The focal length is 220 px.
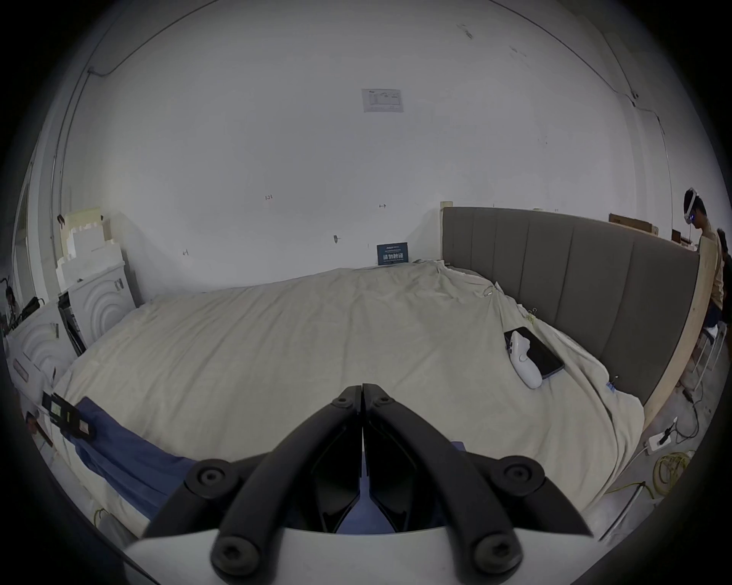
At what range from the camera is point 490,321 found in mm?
511

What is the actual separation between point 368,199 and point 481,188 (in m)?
0.719

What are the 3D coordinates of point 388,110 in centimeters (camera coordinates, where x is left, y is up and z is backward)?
(-12.1, 100.9, -91.6)

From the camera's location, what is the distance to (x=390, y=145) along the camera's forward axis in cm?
99.7

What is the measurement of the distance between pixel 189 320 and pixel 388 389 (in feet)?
2.804

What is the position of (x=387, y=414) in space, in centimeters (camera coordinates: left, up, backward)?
(-0.8, -4.7, -7.5)

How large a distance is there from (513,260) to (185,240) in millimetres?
1665

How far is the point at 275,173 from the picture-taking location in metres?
0.984

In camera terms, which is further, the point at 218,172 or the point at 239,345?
the point at 218,172

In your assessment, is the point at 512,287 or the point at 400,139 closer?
the point at 512,287

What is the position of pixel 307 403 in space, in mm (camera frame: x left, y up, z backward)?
(109, -207, -361)

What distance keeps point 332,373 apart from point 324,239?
864 millimetres

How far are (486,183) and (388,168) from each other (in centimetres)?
63.9

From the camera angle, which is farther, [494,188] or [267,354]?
[494,188]

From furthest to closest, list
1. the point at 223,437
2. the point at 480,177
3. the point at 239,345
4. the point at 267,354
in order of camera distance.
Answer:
the point at 480,177, the point at 239,345, the point at 267,354, the point at 223,437

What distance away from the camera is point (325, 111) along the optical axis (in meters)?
0.885

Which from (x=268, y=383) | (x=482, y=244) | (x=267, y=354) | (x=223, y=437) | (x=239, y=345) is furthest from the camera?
(x=482, y=244)

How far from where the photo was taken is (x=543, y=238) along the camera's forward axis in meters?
0.428

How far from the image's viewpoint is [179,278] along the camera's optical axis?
109.8 cm

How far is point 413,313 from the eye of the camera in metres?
0.625

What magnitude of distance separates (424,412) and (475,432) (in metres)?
0.095

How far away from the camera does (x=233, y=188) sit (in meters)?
0.976

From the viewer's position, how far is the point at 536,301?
475mm
